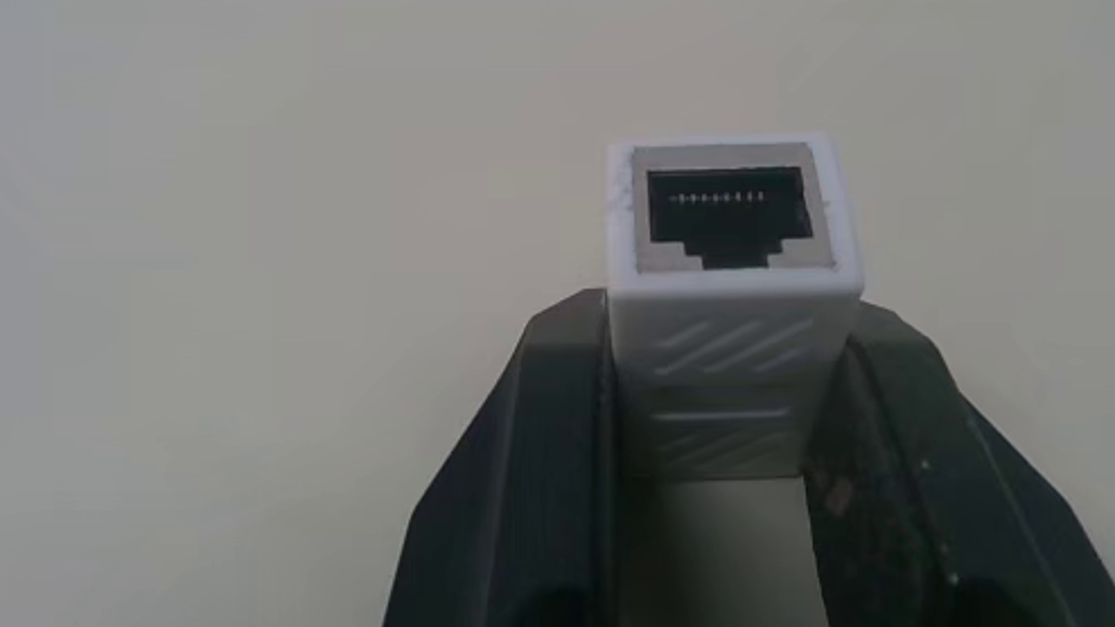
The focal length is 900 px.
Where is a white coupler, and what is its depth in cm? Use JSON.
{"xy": [730, 285], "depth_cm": 7.2}
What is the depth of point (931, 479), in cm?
6.3
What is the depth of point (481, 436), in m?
0.07
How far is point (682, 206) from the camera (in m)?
0.08
